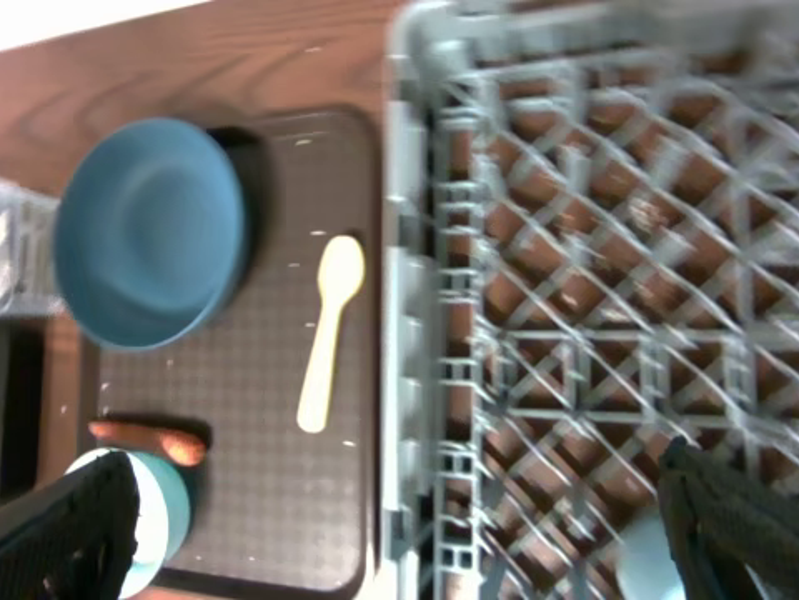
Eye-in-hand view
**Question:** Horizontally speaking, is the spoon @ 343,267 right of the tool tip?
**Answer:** Nope

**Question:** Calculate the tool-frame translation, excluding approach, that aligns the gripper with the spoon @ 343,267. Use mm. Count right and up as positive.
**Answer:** [-38, -90]

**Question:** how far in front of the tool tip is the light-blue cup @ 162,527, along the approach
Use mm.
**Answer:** 241

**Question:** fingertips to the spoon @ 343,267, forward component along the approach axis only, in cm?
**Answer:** 33.9

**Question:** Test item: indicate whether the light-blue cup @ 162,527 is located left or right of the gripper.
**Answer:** left

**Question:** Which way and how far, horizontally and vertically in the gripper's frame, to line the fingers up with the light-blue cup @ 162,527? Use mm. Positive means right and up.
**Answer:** [-182, -274]

